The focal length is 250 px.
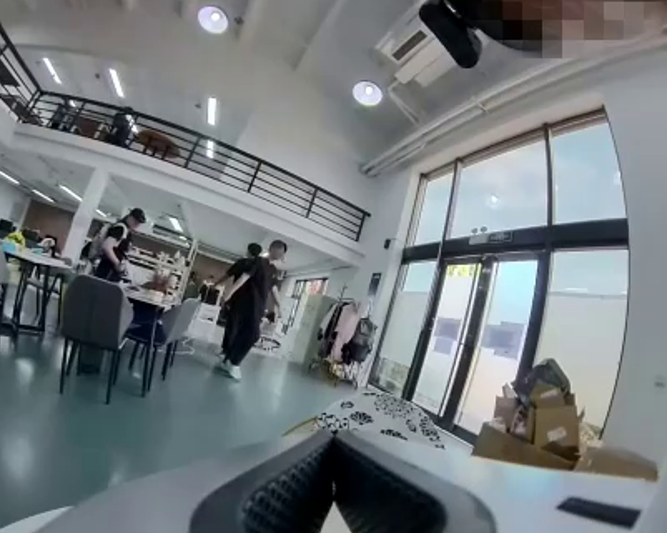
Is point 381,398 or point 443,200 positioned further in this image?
point 443,200

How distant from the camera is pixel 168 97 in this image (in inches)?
203.11

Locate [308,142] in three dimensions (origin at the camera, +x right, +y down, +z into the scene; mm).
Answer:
(-524, -2738, 5362)

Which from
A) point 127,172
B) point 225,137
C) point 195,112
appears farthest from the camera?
point 225,137

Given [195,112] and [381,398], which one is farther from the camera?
[195,112]

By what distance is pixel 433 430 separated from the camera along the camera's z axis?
56.1 cm

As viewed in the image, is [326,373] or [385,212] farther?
[385,212]

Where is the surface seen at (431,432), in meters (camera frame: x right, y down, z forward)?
(0.272, 0.436, 0.560)

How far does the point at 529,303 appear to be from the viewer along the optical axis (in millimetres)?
2450

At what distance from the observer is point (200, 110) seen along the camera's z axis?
581.1cm

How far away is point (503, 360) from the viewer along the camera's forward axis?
246.0cm

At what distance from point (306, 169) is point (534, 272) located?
14.785ft

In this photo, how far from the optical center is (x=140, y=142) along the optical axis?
3918mm

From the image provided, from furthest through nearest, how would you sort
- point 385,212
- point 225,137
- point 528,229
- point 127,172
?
point 225,137 > point 385,212 > point 127,172 > point 528,229

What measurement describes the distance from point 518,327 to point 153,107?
9182mm

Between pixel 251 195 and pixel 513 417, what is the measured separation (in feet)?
15.739

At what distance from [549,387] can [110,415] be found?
3115 millimetres

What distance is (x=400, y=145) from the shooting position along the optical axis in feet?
15.823

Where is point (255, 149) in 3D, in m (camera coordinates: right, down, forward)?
(-1.536, -2.399, 4.827)

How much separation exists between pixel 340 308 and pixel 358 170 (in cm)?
337.7

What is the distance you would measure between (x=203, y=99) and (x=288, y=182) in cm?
340.1

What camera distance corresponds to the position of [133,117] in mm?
3807

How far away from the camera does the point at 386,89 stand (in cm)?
441.9
